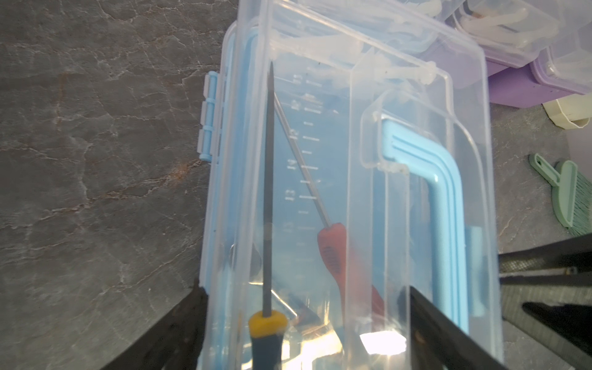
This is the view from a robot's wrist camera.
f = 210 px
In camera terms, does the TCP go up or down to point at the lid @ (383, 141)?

up

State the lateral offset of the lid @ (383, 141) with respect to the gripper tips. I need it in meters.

right: 0.036 m

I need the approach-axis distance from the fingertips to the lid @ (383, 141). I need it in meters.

0.023 m

